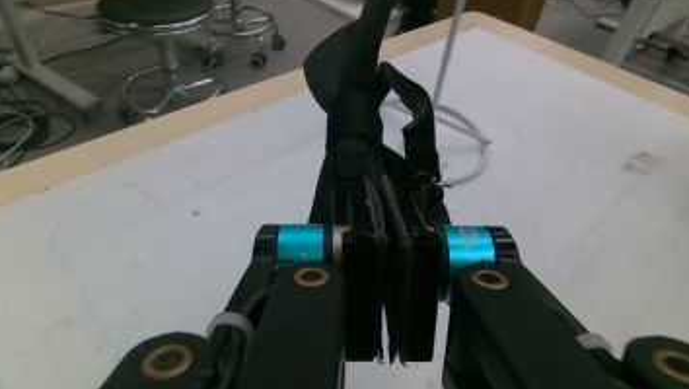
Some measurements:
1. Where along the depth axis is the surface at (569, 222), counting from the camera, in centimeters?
35 cm
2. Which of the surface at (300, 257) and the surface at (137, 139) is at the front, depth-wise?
The surface at (300, 257)
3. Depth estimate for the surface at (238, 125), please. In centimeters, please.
41 cm
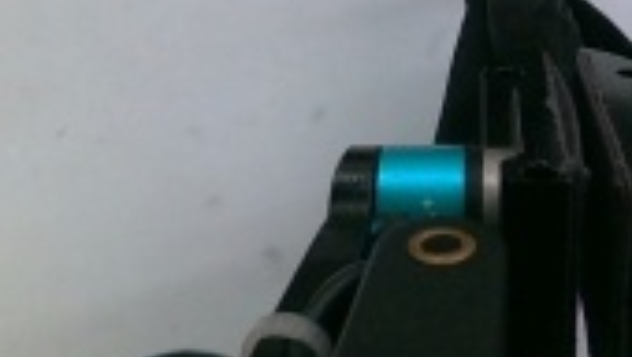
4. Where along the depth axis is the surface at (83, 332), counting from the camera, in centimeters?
16 cm
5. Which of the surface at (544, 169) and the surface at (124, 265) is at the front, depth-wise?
The surface at (544, 169)
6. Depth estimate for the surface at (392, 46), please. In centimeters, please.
18 cm
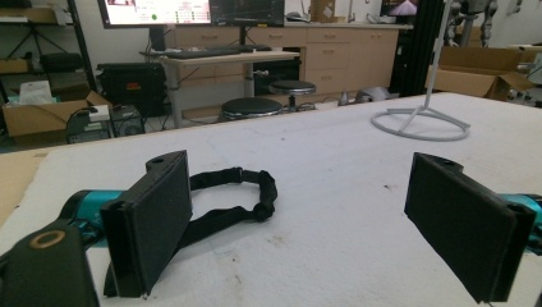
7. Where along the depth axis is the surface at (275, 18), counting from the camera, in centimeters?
193 cm
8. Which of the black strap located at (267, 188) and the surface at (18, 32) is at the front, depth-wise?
The black strap located at (267, 188)
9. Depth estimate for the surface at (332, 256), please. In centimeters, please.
18 cm
